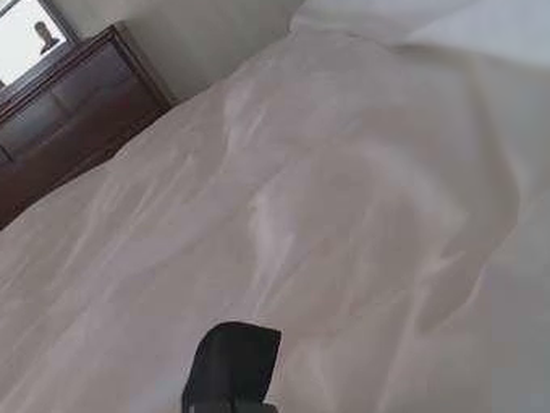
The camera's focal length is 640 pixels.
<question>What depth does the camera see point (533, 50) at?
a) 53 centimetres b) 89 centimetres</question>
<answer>a)</answer>
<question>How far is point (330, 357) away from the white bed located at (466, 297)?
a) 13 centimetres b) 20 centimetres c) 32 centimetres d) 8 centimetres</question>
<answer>d)</answer>
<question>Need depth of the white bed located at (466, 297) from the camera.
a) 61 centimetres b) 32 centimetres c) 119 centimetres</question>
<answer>b)</answer>
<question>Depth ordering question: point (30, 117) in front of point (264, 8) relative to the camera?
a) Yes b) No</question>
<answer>a)</answer>
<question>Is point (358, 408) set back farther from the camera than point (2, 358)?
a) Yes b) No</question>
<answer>b)</answer>
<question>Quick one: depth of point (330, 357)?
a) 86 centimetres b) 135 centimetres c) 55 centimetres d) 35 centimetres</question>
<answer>d)</answer>
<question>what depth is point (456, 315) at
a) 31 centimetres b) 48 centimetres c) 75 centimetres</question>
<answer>a)</answer>
